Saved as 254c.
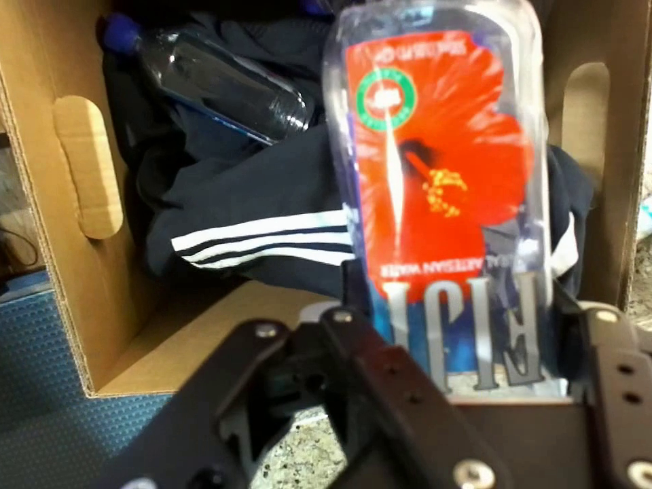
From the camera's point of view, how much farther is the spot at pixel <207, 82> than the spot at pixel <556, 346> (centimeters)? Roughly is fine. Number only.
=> 30
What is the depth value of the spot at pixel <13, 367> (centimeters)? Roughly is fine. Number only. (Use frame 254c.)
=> 171
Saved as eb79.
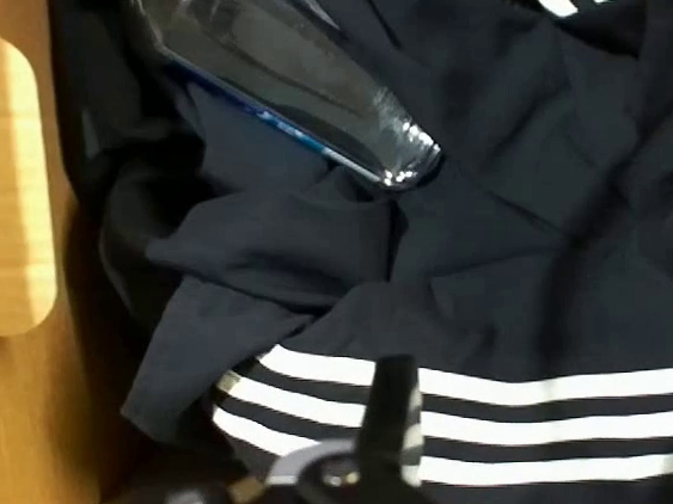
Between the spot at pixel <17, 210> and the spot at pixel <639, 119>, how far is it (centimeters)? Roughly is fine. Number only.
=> 24
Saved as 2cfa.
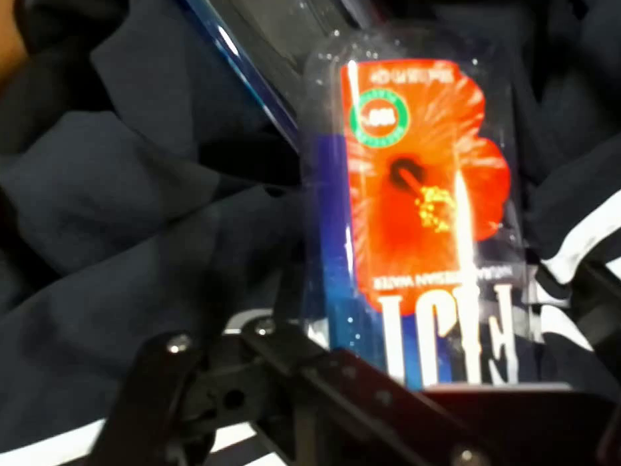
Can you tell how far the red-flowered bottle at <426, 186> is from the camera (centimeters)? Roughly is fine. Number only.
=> 15
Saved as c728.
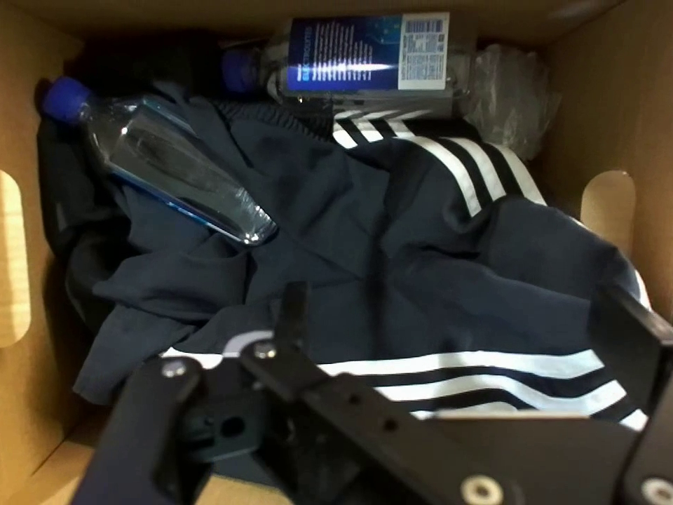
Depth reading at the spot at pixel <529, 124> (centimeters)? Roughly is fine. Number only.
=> 39
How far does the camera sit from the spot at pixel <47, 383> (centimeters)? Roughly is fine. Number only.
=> 38
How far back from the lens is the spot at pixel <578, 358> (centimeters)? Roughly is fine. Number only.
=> 22
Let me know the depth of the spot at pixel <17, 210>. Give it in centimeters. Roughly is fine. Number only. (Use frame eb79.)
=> 33
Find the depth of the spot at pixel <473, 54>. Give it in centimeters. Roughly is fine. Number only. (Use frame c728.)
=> 32
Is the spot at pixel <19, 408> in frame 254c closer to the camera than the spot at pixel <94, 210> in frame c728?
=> no
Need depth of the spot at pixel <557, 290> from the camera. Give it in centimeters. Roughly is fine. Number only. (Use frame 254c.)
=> 14
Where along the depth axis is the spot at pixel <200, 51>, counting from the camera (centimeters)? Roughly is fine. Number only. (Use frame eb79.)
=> 40
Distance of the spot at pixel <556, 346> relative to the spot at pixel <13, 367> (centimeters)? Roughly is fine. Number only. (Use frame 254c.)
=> 196
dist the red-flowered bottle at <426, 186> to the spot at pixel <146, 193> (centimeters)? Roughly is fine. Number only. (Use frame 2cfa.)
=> 10
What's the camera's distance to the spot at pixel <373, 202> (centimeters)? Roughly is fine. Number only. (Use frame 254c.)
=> 13
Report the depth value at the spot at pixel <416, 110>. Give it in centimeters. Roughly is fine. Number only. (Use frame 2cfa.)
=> 15
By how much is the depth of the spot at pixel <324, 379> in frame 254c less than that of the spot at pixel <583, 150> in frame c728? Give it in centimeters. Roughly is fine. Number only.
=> 23
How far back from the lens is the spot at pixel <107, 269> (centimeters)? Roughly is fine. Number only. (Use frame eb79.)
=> 40
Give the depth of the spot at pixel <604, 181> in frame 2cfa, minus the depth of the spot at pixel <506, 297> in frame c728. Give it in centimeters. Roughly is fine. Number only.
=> -9
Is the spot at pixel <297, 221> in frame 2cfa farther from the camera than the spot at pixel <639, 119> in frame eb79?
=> no
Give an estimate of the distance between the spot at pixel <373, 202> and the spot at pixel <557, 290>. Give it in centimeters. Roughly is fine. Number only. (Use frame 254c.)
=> 6
